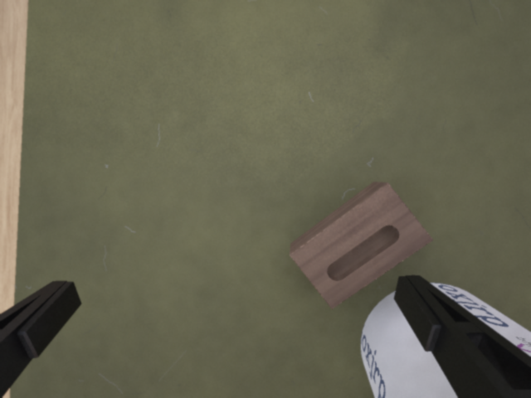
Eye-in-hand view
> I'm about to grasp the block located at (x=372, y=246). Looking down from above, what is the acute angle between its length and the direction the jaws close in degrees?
37
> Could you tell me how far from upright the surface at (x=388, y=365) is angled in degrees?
1
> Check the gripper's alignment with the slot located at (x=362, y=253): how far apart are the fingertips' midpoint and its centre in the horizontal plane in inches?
2.1
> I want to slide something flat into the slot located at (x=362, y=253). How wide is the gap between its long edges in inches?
0.4
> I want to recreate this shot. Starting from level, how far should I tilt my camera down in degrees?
82
